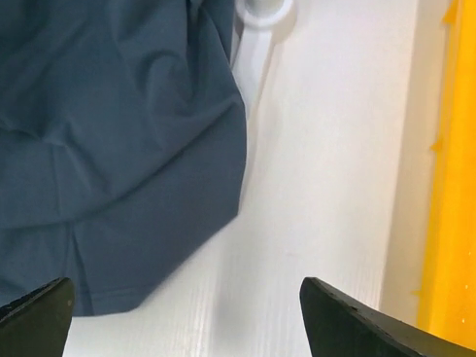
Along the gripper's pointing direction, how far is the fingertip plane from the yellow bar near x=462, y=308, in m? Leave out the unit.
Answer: 0.068
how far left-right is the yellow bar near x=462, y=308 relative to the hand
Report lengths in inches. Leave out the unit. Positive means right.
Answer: +8.6
